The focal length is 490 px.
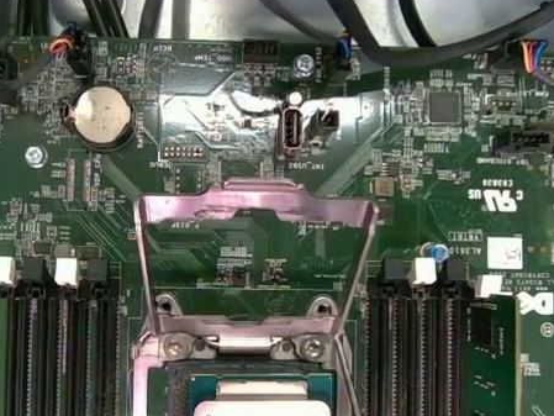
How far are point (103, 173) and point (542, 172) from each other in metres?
0.160

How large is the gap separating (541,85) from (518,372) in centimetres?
10.9

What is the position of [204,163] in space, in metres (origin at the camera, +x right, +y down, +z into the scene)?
(-0.026, -0.016, 0.175)

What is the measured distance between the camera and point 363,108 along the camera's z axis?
185 millimetres

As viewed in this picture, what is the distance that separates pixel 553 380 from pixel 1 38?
0.771 ft

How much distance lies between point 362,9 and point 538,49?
6.6 cm

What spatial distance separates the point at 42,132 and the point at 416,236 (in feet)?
0.456

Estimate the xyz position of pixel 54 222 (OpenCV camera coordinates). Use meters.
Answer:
(-0.078, 0.005, 0.166)

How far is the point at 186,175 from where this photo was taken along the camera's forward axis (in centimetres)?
17.4

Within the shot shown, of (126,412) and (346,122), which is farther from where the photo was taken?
(346,122)

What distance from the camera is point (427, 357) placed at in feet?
0.566

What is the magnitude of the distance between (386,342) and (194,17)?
144 mm

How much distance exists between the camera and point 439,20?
0.206m

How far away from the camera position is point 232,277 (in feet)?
0.563

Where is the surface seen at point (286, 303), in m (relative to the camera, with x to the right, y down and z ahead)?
(0.003, 0.034, 0.173)

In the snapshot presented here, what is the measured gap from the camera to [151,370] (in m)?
0.162

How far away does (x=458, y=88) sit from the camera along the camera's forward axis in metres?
0.190

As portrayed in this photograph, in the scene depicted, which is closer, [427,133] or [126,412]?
[126,412]

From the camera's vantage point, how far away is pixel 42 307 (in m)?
0.158

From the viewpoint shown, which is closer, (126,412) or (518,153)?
(126,412)

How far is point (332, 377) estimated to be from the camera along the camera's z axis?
160 millimetres
